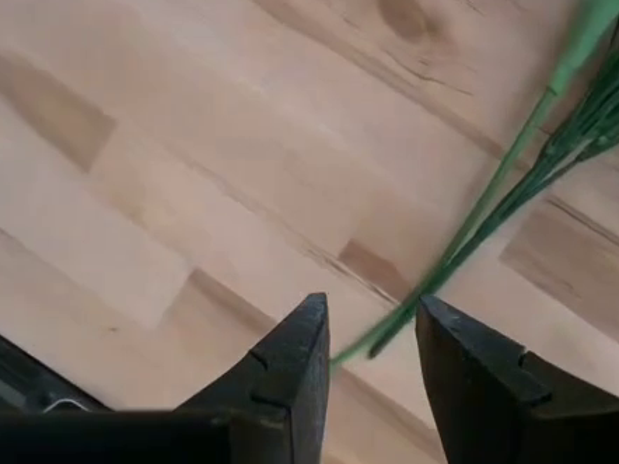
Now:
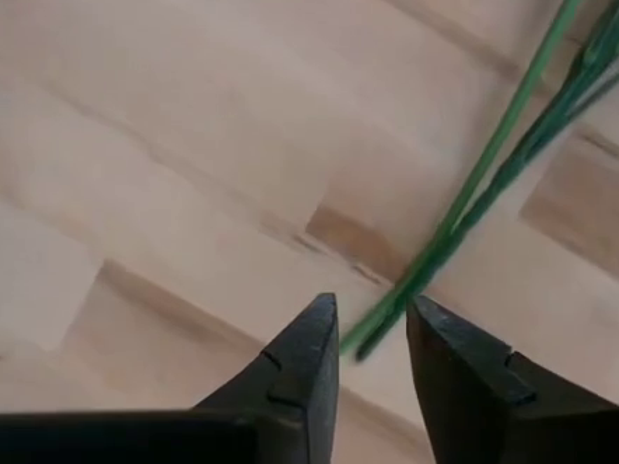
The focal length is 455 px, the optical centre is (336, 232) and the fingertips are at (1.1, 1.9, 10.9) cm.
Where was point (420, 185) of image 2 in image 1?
[424, 231]
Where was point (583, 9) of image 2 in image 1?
[553, 109]
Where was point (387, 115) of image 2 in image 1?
[402, 178]
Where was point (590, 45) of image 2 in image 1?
[551, 141]
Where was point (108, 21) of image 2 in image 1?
[209, 100]
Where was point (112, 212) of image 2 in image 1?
[201, 233]
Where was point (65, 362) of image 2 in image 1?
[160, 338]
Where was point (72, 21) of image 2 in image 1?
[185, 100]
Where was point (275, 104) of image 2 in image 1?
[320, 164]
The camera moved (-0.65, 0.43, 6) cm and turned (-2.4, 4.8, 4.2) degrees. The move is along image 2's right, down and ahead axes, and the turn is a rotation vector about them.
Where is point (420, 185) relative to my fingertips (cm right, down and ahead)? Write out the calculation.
In image 1: (424, 231)
Lens distortion: small
Corrected for the turn = (424, 231) rotated by (2.4, -4.8, -4.2) degrees = (384, 207)
Shift in x = 384 - 420 = -36 px
Pixels from centre = 384 - 336 = 48 px
Depth = (focal length * move right - pixels from centre * move ahead) / shift = (455 * (-0.65) - 48 * 6) / (-36) = (-295.75 - 288) / (-36) = -583.75 / (-36) = 16.2 cm
Right of the camera = (x - centre x) * depth / focal length = (420 - 336) * 16.2 / 455 = 3.0 cm
Down from the camera = (y - centre y) * depth / focal length = (185 - 232) * 16.2 / 455 = -1.7 cm
From the fingertips = (right, down, depth) - fingertips = (3.0, -1.7, 16.2) - (1.1, 1.9, 10.9) = (1.9, -3.6, 5.3) cm
Would closing now pinch that exact spot? no
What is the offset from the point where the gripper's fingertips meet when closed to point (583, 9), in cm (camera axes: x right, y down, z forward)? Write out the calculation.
In image 1: (553, 109)
Lens distortion: small
Corrected for the turn = (553, 109) rotated by (2.4, -4.8, -4.2) degrees = (500, 79)
Shift in x = 500 - 583 = -83 px
Pixels from centre = 500 - 336 = 164 px
Depth = (focal length * move right - pixels from centre * move ahead) / shift = (455 * (-0.65) - 164 * 6) / (-83) = (-295.75 - 984) / (-83) = -1279.75 / (-83) = 15.4 cm
Right of the camera ≈ 8.5 cm
Down from the camera ≈ -7.7 cm
From the fingertips = (right, down, depth) - fingertips = (8.5, -7.7, 15.4) - (1.1, 1.9, 10.9) = (7.4, -9.6, 4.5) cm
Would closing now pinch that exact spot? no
